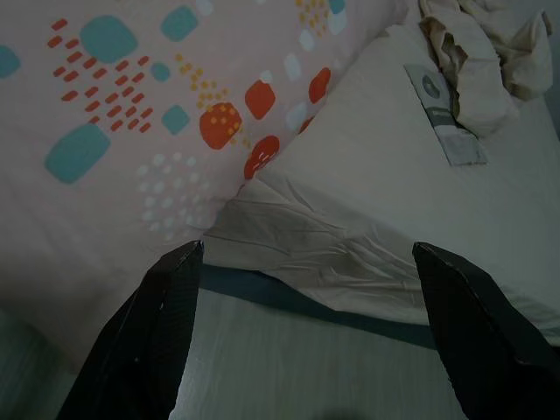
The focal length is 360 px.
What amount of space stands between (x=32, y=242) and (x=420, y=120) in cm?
59.7

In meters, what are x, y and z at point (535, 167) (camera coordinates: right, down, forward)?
(0.590, -0.089, 0.801)

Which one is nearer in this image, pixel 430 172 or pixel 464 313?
pixel 464 313

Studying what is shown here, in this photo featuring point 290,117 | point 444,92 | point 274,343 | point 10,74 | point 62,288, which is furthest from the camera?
point 274,343

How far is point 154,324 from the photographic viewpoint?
0.07 m

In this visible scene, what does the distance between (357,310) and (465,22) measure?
0.63 m

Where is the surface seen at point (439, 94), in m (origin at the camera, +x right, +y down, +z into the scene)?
(0.316, -0.222, 0.687)

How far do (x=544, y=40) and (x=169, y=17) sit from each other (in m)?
0.78

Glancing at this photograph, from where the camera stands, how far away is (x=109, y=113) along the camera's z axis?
8.79 inches

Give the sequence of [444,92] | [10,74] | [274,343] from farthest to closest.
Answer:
[274,343], [444,92], [10,74]

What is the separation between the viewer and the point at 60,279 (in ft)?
0.74

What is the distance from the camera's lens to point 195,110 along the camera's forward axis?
0.826 feet

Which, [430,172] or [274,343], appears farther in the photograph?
[274,343]

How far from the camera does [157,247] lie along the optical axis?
25.3 cm

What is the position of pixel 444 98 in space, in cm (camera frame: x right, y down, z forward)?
(32.8, -21.4, 69.0)

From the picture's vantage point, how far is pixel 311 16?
0.33 metres

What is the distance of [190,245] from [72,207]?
0.15m

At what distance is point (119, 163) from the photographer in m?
0.23

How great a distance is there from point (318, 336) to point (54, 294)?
0.73m

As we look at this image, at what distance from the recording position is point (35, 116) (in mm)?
205

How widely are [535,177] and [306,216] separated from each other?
65.0 centimetres

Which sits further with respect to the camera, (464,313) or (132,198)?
(132,198)

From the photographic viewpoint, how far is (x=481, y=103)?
684 mm
